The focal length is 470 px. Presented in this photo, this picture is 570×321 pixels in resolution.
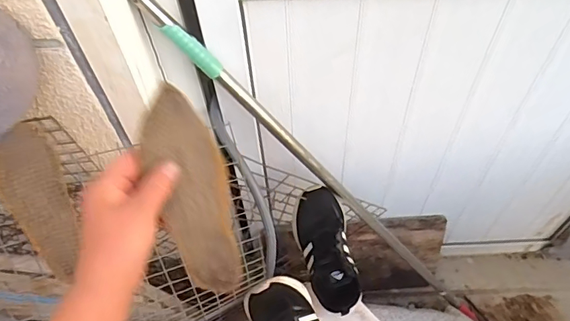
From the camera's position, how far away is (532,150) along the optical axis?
91.6 centimetres

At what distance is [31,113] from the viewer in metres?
0.639

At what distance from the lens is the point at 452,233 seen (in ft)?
3.862

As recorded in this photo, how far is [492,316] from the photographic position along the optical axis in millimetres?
1290

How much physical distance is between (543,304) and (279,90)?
1.046 metres

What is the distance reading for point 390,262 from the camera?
122.1 cm

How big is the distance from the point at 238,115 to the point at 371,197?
1.188 ft

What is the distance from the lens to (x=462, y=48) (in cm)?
68.5

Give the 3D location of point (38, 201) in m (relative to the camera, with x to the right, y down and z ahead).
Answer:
(-0.268, 0.045, 0.520)

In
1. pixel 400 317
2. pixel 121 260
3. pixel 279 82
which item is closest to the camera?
pixel 121 260

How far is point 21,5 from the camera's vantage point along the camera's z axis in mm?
503

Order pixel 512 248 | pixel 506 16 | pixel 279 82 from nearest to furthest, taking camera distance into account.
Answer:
pixel 506 16
pixel 279 82
pixel 512 248

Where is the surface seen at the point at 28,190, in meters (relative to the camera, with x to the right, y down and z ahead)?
(-0.280, 0.033, 0.522)

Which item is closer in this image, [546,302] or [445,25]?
[445,25]

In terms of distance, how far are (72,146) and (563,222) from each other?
114.0 centimetres

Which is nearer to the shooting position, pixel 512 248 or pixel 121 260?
pixel 121 260

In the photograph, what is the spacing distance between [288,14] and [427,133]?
14.75 inches

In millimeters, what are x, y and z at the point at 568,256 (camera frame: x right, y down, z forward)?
(791, 268, 1272)

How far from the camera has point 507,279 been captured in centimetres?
131.6

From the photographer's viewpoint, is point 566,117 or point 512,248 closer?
point 566,117

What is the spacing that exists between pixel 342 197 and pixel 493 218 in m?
0.514

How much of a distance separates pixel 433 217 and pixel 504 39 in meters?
0.543

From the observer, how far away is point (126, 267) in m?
0.367
